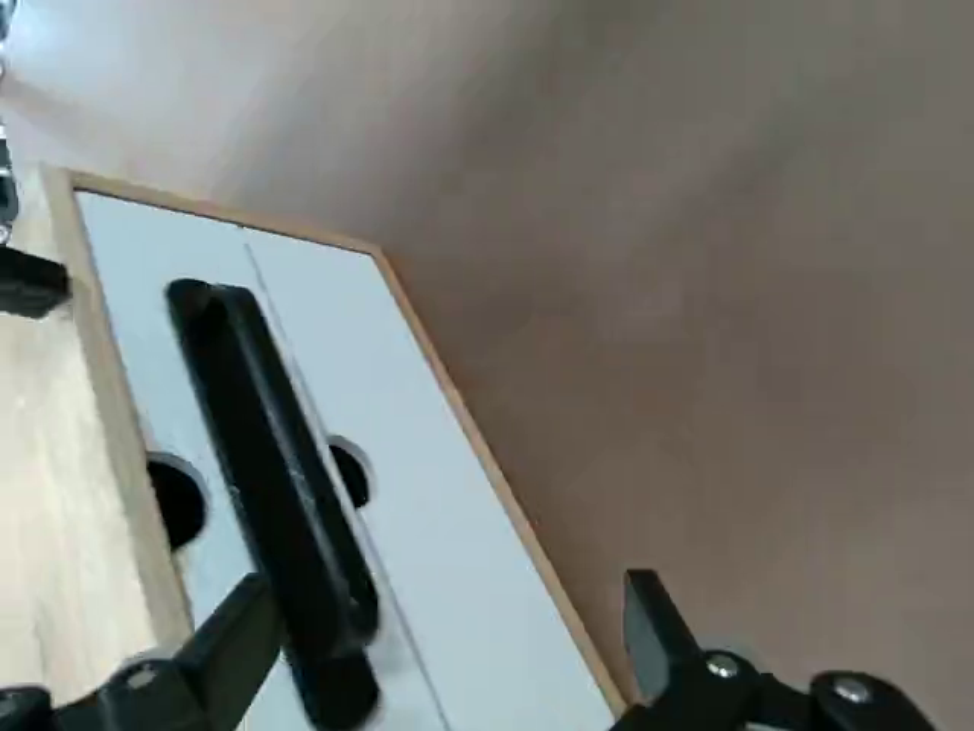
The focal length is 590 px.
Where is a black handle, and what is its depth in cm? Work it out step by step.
Pixel: (274, 489)
Edge pixels: (236, 515), (339, 480)
Size in pixels = √((339 − 236)² + (515 − 480)²) = 109 px
Actual size ≈ 4.2 cm
Depth = focal length × actual size ÷ size in pixels = 590 × 4.2 ÷ 109 = 22.7 cm
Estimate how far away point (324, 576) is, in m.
0.201
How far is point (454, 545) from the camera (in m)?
0.293
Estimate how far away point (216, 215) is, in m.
0.326
